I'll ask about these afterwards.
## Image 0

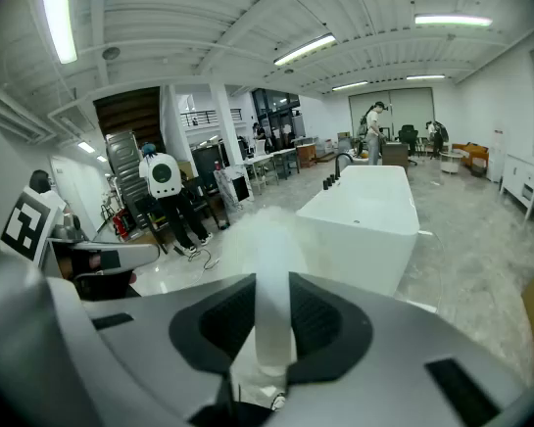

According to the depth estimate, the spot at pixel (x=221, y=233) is 2.18 meters from the camera.
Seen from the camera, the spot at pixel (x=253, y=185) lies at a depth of 3.82 meters.
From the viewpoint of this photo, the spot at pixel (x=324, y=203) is 1.18 meters away.
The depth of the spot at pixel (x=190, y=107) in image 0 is 6.88 meters.
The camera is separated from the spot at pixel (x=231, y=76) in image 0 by 2.59 meters.
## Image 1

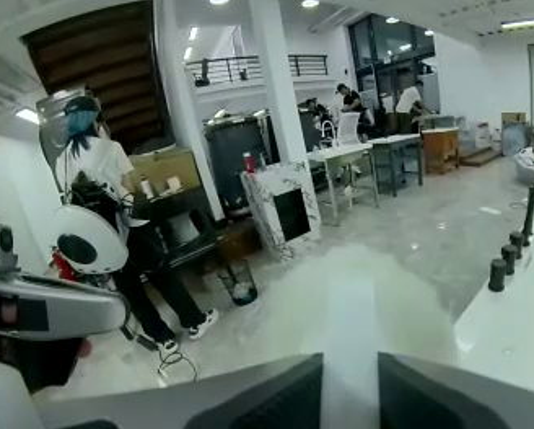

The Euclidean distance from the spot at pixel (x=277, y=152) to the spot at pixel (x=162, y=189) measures 1.43 meters.
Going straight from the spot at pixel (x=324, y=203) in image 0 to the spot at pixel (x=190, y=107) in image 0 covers 9.67 meters.
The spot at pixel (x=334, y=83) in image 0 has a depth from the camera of 3.76 meters.
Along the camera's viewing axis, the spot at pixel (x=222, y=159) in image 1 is 2.68 meters out.
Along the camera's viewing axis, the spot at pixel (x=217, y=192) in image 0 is 3.14 meters out.
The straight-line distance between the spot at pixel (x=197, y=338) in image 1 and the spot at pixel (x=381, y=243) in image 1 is 1.62 meters.
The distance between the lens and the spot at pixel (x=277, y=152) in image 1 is 3.04 meters.
